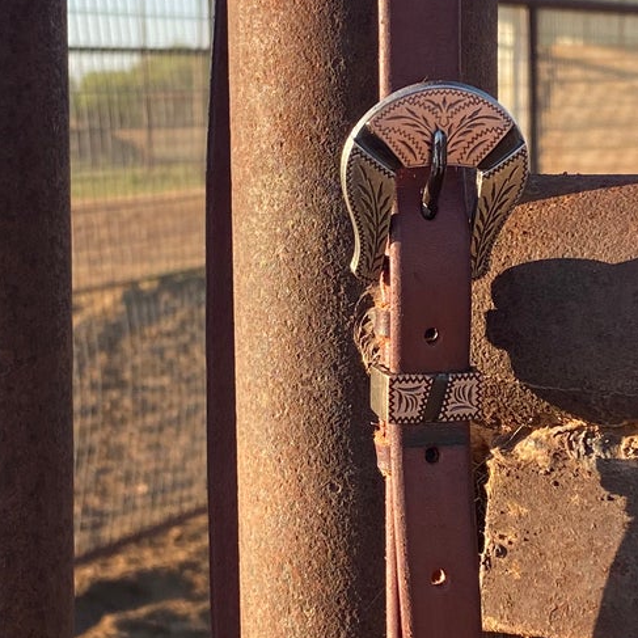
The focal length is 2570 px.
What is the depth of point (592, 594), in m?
0.70
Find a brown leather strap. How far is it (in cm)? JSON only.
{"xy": [417, 366], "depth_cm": 64.6}
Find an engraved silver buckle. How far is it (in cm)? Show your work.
Position in the image: (431, 151)
Edge pixels: (346, 205), (515, 123)
Size in the image = √((515 - 346)² + (205 - 123)²) = 188 px
Actual size ≈ 4.6 cm
Distance = focal length · actual size / size in the image = 2570 · 4.6 / 188 = 62.9 cm
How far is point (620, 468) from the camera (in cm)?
69.2
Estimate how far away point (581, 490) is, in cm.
69.8
